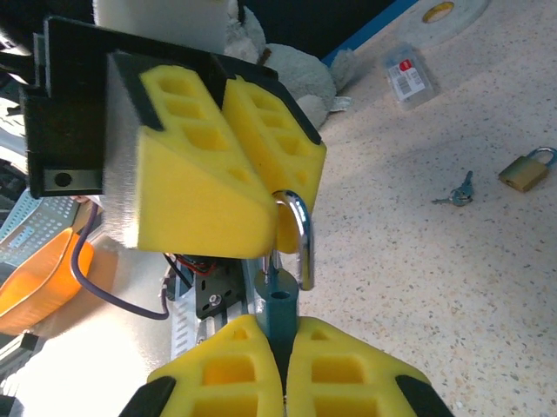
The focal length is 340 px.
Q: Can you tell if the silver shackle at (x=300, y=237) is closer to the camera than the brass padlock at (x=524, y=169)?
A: Yes.
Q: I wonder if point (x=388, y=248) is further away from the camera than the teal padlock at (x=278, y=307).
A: Yes.
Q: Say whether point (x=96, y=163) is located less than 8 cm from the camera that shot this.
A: No.
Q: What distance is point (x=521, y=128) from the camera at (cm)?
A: Approximately 30.5 cm.
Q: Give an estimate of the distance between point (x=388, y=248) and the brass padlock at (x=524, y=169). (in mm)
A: Approximately 125 mm.
